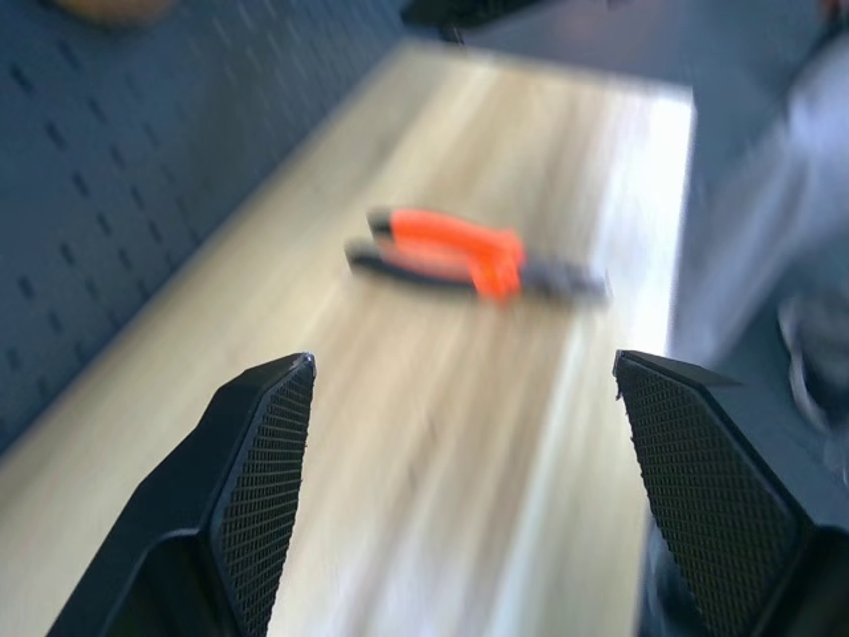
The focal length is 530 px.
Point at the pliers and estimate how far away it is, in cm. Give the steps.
Position in the image: (422, 246)
Endpoints: (374, 236), (608, 286)
Apparent size = sqrt((608 - 374)**2 + (286 - 236)**2) = 239 px
True size ~ 15.3 cm
Depth = focal length * true size / apparent size = 530 * 15.3 / 239 = 33.9 cm
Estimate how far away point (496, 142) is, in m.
0.433
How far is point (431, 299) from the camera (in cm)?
31.8
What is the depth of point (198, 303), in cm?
31.5
